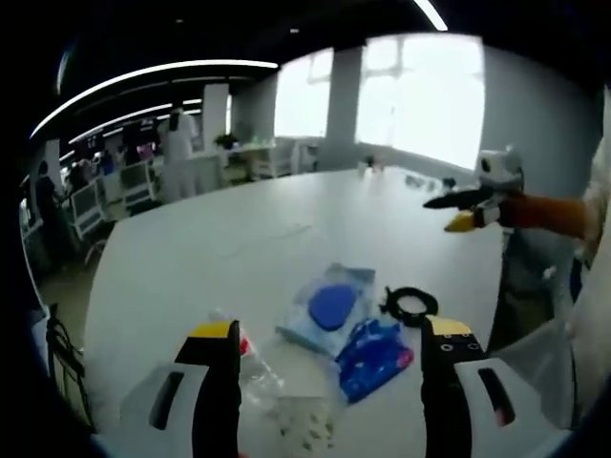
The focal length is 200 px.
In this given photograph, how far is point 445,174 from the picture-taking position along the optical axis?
1.99 m

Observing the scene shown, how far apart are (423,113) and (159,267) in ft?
8.86

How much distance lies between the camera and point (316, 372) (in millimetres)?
245

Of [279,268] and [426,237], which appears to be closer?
[279,268]

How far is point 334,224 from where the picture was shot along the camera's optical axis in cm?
66.3

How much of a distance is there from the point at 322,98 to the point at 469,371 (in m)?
3.70

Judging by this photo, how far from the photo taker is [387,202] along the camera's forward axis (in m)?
0.90

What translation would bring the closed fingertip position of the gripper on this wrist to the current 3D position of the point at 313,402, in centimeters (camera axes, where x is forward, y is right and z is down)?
(3.2, -0.9, 12.0)

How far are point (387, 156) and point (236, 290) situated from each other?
8.547 ft

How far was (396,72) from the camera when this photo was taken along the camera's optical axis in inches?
74.32

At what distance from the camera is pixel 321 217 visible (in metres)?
0.71

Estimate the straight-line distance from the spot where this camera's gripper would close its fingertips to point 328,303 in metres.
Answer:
0.24

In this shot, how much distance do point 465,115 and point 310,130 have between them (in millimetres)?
2572

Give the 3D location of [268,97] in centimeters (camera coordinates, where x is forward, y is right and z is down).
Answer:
(384.3, -131.7, -323.6)

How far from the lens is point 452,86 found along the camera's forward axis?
1490mm

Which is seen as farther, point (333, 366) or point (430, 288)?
point (430, 288)

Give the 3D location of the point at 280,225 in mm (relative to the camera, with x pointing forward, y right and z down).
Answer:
(632, -141, -31)

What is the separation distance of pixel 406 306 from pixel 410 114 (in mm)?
2497

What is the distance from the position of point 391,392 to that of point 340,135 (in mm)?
3227

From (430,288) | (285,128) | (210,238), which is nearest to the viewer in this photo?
(430,288)

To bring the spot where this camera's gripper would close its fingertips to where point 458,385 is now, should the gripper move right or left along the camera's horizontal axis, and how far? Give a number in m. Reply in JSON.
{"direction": "right", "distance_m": 0.053}

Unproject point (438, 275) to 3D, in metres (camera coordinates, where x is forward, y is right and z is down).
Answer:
(0.456, 0.292, 0.102)

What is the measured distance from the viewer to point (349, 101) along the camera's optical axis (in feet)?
8.39

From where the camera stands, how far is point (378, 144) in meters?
2.50

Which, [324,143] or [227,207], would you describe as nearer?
[227,207]

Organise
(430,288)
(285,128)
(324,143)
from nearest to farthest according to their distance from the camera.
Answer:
1. (430,288)
2. (324,143)
3. (285,128)

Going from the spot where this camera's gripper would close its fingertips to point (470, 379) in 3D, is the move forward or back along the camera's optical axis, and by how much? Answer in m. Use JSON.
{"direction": "back", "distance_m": 0.075}
